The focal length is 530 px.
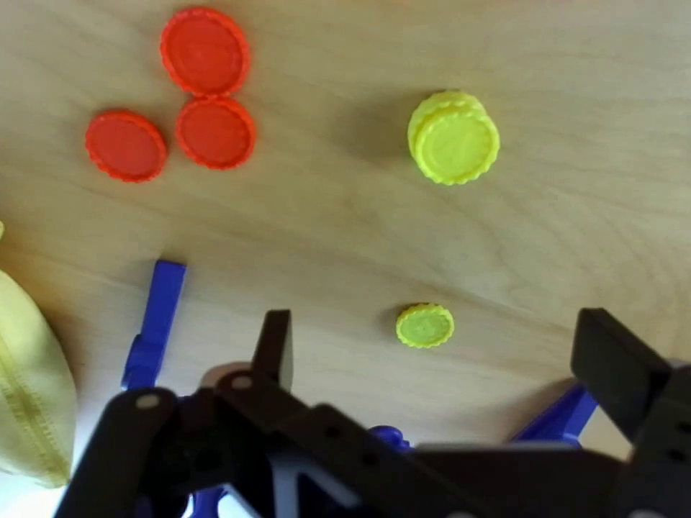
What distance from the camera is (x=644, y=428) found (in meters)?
0.092

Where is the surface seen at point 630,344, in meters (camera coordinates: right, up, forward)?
(0.071, -0.022, 0.133)

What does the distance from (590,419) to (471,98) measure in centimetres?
26.5

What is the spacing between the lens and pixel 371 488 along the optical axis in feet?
0.253

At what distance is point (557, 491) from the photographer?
0.085 m

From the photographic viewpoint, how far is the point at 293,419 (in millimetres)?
95

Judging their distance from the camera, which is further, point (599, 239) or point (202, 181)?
point (599, 239)

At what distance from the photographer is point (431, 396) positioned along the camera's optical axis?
35.0 cm

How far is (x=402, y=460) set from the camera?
0.084 meters

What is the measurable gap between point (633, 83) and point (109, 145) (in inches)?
8.30

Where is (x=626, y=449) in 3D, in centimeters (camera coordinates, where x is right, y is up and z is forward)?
(20.7, -14.1, 39.2)

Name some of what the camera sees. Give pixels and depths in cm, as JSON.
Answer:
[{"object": "lone round yellow plastic chip", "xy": [425, 325], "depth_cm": 29.6}]

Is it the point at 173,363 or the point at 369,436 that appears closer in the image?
the point at 369,436

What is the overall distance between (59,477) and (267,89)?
0.995 feet

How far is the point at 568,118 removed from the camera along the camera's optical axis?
21.7 centimetres

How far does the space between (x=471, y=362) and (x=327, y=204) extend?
0.147m

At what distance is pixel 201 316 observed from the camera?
0.981ft

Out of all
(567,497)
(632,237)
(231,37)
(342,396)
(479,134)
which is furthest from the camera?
(342,396)
